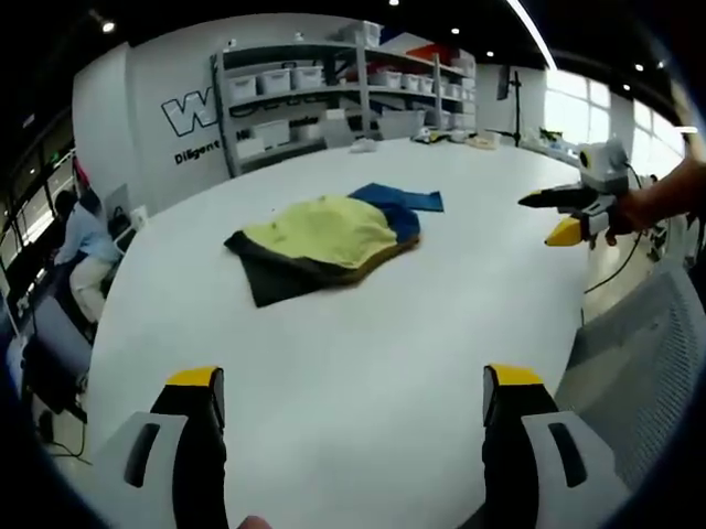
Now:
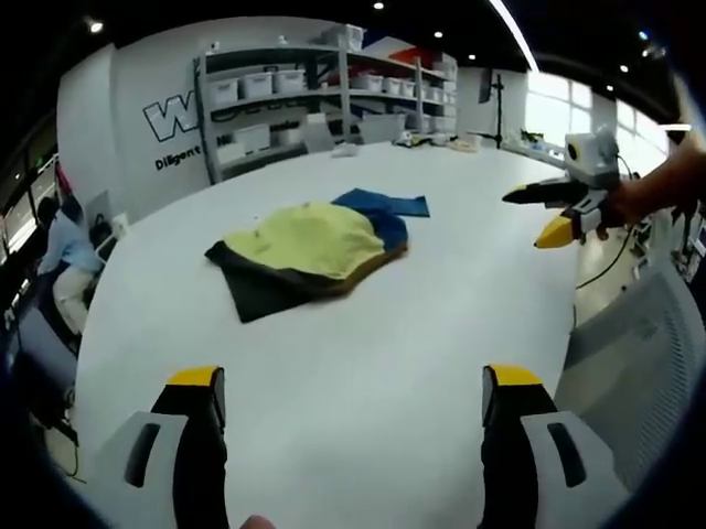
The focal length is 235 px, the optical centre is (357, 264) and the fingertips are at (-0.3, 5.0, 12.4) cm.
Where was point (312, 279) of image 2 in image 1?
[326, 267]
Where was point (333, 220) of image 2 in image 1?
[348, 214]
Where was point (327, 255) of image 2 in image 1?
[341, 246]
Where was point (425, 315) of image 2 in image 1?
[433, 306]
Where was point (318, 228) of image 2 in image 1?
[333, 221]
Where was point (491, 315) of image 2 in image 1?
[498, 311]
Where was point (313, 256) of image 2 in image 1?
[328, 246]
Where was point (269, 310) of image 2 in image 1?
[284, 295]
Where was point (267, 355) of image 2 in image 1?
[279, 338]
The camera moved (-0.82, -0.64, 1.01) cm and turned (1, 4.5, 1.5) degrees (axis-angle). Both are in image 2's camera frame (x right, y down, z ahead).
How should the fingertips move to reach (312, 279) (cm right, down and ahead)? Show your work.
Match in image 1: (326, 267)
Lens distortion: small
Without the rotation = (326, 267) rotated by (-1, -4.5, -1.5) degrees = (307, 272)
Parallax in y = 272 − 279 = -7 px, too small to triangulate
Depth by eye ≈ 29.0 cm
Right of the camera = (x − centre x) × depth ÷ focal length = (312 − 357) × 29.0 ÷ 235 = -5.6 cm
Down from the camera = (y − centre y) × depth ÷ focal length = (279 − 264) × 29.0 ÷ 235 = 1.9 cm
Offset = (right, down, depth) − fingertips = (-5.6, 1.9, 29.0) − (-0.3, 5.0, 12.4) = (-5.3, -3.1, 16.6) cm
Is that point where the fingertips would close? no
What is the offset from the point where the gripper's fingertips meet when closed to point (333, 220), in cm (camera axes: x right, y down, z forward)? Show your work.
Match in image 1: (348, 214)
Lens distortion: small
Without the rotation = (348, 214) rotated by (-1, -4.5, -1.5) degrees = (328, 218)
Parallax in x = 328 − 333 = -5 px, too small to triangulate
Depth by eye ≈ 35.4 cm
Right of the camera = (x − centre x) × depth ÷ focal length = (333 − 357) × 35.4 ÷ 235 = -3.6 cm
Down from the camera = (y − centre y) × depth ÷ focal length = (220 − 264) × 35.4 ÷ 235 = -6.6 cm
Offset = (right, down, depth) − fingertips = (-3.6, -6.6, 35.4) − (-0.3, 5.0, 12.4) = (-3.3, -11.6, 23.0) cm
Is that point where the fingertips would close? no
